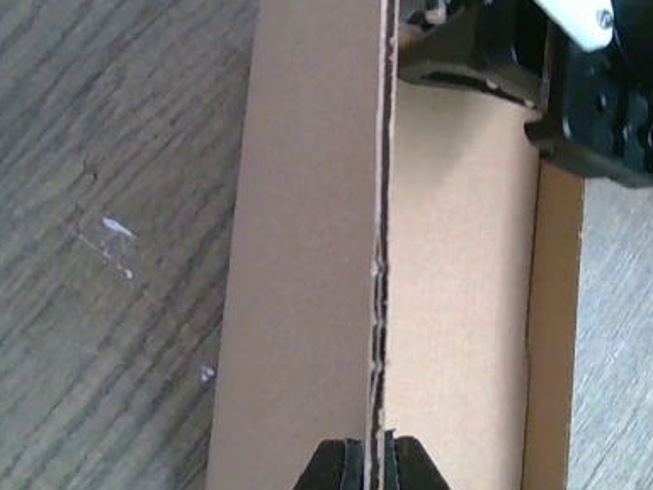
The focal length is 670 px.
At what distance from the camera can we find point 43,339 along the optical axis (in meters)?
0.244

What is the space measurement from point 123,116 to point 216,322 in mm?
84

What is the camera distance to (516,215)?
0.277 m

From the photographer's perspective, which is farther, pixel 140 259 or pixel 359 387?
pixel 140 259

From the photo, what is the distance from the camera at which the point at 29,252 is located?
24.4cm

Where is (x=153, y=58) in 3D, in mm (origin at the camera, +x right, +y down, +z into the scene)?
(-65, -70, 254)

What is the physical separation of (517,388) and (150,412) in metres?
0.147

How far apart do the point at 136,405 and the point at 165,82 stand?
0.396ft

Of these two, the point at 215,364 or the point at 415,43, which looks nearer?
the point at 415,43

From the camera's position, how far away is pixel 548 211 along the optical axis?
274mm

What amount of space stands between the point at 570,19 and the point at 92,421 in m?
0.206

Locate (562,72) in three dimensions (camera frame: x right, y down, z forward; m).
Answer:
(0.060, -0.044, 0.166)

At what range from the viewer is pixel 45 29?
0.247 m

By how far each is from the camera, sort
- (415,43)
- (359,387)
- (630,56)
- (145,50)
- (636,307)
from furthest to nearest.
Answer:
(636,307)
(145,50)
(415,43)
(630,56)
(359,387)

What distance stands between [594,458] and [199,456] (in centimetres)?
16.9

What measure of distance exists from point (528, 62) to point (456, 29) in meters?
0.028

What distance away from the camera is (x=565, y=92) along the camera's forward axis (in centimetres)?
16.4

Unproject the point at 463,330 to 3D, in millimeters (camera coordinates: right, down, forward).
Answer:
(56, 35, 269)

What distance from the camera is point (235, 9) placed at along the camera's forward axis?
0.855 ft

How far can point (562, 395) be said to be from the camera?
26.3 cm

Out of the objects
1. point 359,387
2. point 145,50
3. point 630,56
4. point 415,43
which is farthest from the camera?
point 145,50

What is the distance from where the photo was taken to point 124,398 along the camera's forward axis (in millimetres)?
249
